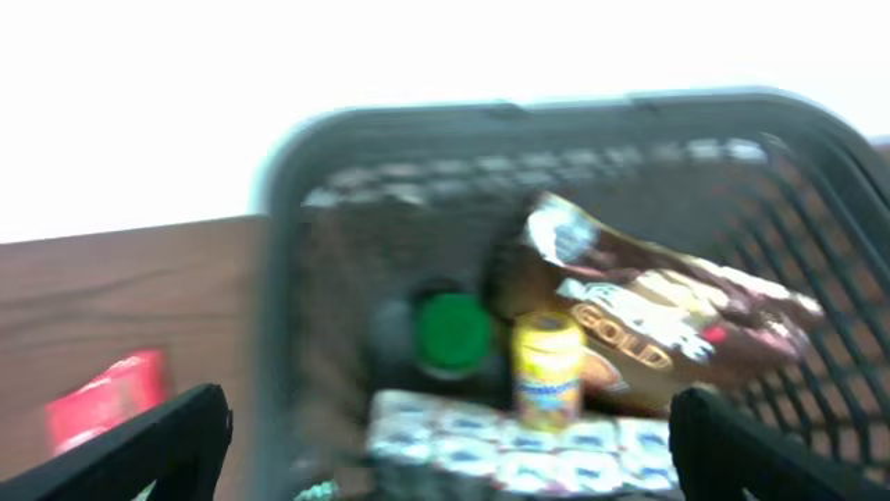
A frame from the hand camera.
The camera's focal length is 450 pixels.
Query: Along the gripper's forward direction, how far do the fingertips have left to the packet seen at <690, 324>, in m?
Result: 0.221 m
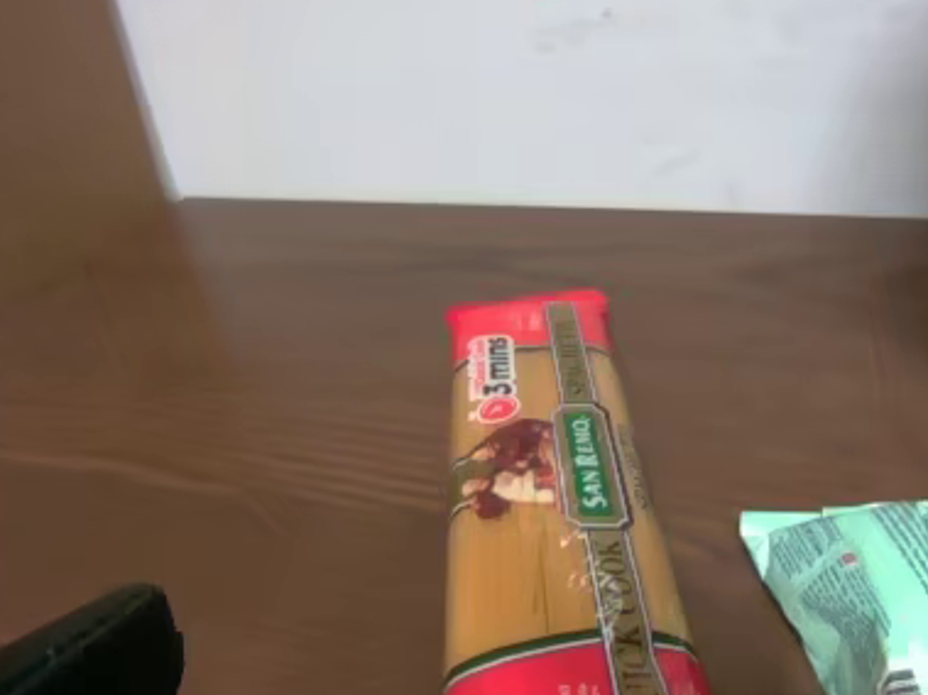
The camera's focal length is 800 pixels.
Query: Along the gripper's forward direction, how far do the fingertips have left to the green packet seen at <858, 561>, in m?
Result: 0.133 m
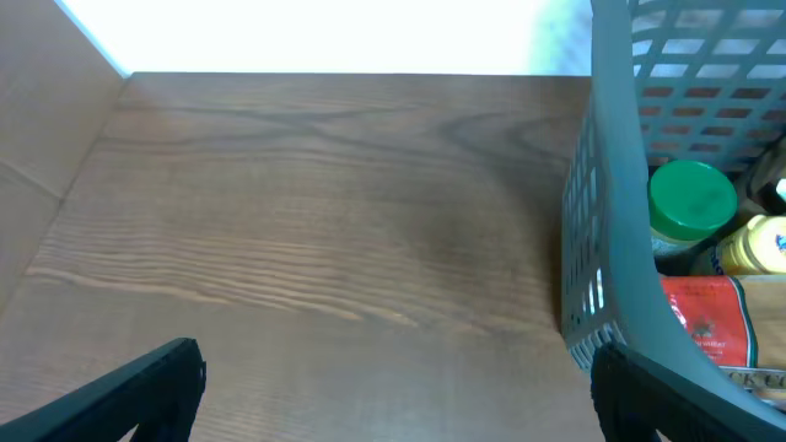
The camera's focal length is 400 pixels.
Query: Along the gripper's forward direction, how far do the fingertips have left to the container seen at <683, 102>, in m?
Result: 0.281 m
